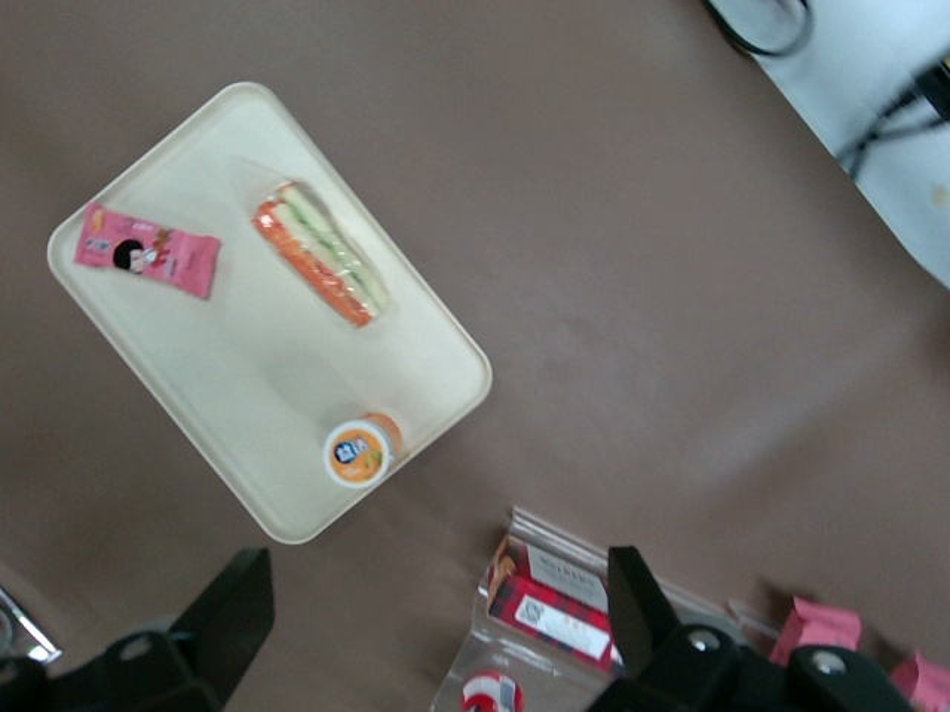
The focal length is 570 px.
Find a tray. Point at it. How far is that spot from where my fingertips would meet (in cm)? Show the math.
Where the fingertips would meet: pixel (445, 553), depth ≈ 15.5 cm
Tray: pixel (254, 392), depth ≈ 54.9 cm
Forward = object depth − fingertip depth = 54.9 − 15.5 = 39.4 cm
Right of the fingertips ≈ -20.8 cm
Down from the fingertips ≈ -1.9 cm
Straight-line distance = √(forward² + right² + down²) = √(39.4² + (-20.8)² + (-1.9)²) = 44.6 cm
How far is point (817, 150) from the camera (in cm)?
54.1
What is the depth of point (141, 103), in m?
0.55
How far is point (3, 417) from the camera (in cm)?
55.1
